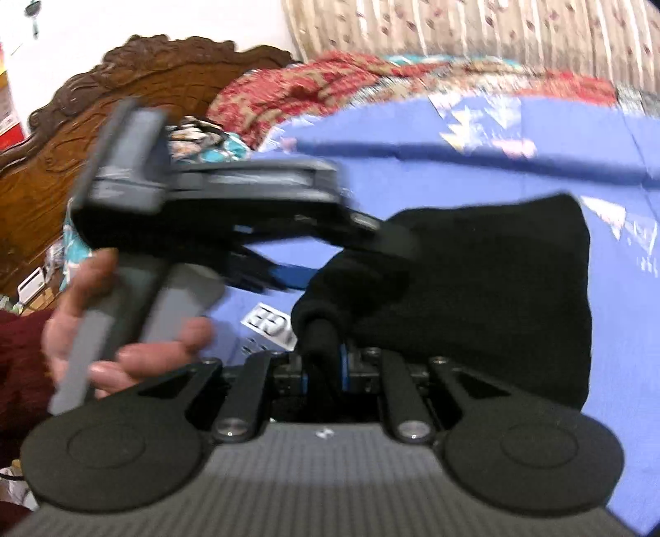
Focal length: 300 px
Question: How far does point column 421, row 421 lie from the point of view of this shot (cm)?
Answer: 5.7 cm

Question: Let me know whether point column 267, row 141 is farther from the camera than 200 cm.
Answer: nope

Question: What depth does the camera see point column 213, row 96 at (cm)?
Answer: 110.6 cm

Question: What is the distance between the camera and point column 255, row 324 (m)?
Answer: 0.307 m

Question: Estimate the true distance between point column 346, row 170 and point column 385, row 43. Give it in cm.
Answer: 103.3 cm

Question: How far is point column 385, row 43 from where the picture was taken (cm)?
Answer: 114.4 cm

